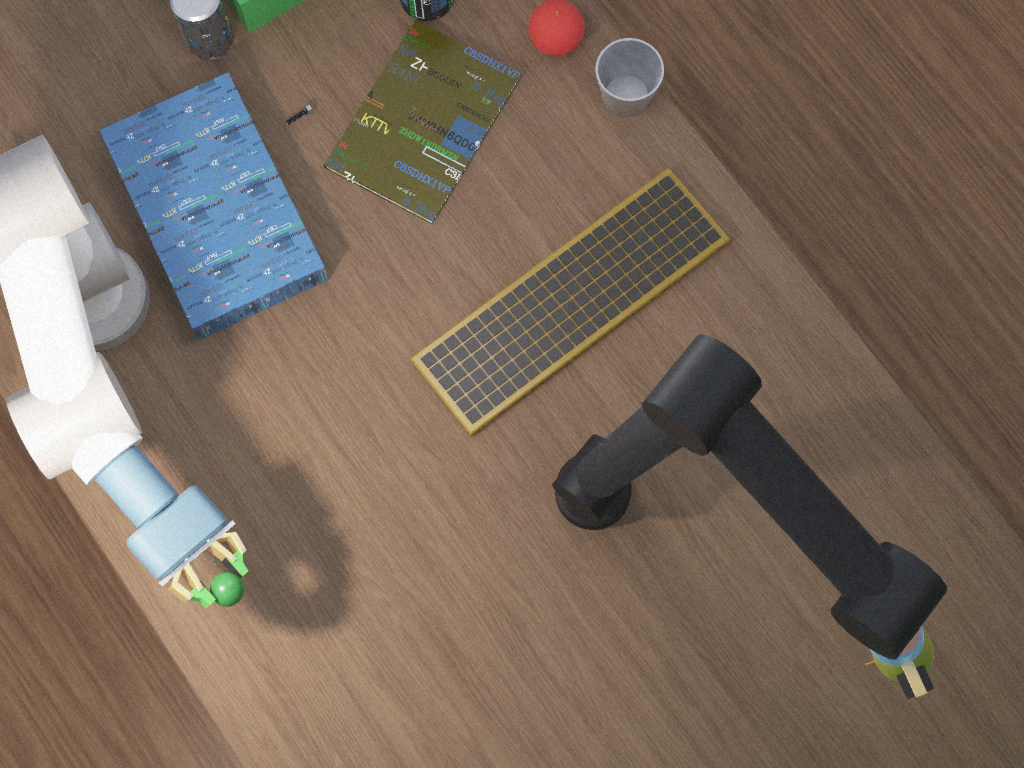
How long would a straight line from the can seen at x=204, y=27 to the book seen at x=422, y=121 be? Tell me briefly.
Around 0.31 m, point to point.
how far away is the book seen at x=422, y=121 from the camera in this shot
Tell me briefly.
2.38 m, roughly.
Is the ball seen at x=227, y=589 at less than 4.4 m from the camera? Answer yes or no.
yes
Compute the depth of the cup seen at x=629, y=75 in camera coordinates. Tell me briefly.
About 2.40 m from the camera.
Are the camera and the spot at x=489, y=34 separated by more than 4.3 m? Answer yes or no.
no
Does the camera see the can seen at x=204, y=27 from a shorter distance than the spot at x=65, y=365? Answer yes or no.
no
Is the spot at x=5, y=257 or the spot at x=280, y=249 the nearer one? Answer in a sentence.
The spot at x=5, y=257 is closer to the camera.
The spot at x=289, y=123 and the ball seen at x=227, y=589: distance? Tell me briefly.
approx 0.70 m
